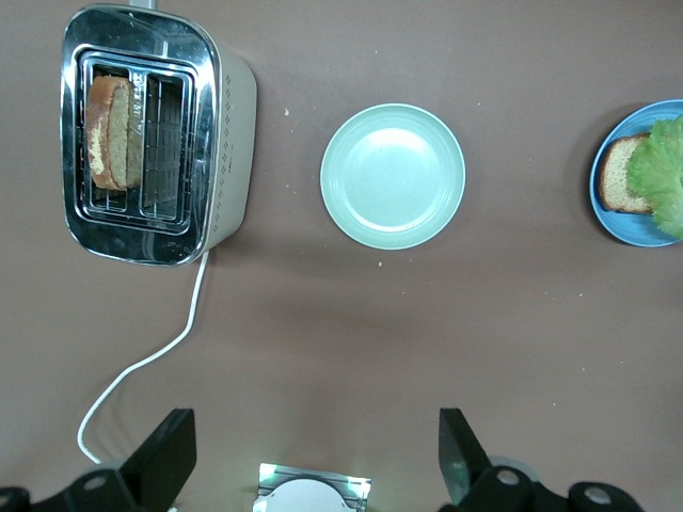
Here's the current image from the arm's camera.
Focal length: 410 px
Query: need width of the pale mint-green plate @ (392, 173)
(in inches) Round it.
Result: about 8 inches
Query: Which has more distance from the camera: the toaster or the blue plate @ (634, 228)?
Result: the blue plate
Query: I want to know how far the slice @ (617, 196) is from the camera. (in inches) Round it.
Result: about 23 inches
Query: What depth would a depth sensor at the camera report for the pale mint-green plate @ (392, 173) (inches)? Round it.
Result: about 23 inches
